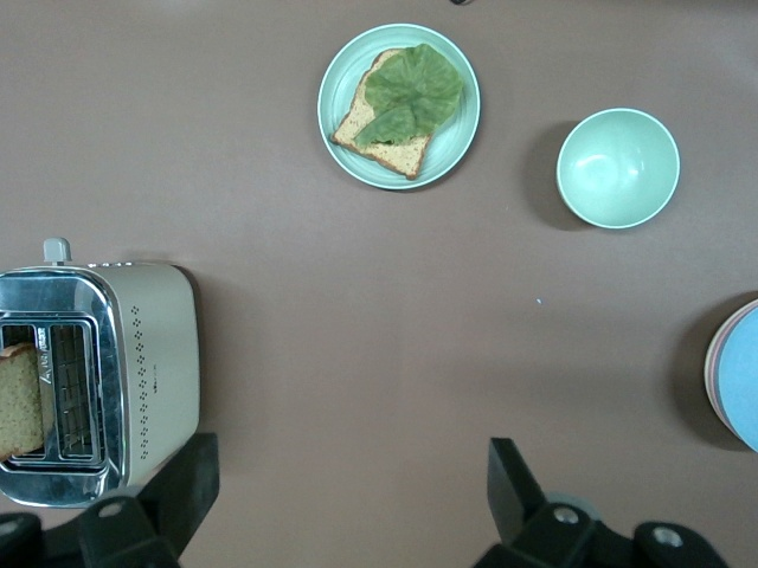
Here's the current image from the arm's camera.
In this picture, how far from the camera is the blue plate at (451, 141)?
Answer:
57.1 cm
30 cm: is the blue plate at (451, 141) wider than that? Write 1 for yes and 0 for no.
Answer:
0
